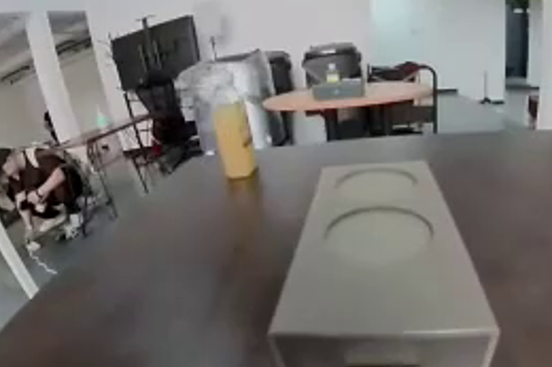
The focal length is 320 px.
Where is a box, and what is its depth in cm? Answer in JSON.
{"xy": [383, 293], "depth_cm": 18.0}
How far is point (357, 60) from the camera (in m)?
3.015
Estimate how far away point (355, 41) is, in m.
3.424
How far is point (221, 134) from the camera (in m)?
0.543
